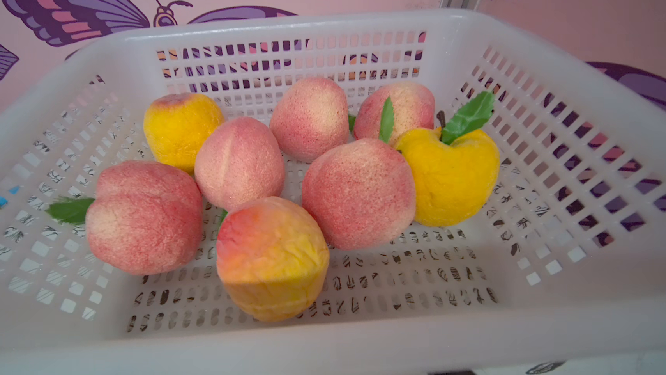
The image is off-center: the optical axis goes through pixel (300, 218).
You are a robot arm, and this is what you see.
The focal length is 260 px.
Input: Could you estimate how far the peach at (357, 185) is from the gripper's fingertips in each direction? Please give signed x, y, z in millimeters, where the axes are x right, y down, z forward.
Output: (34, -66, 57)
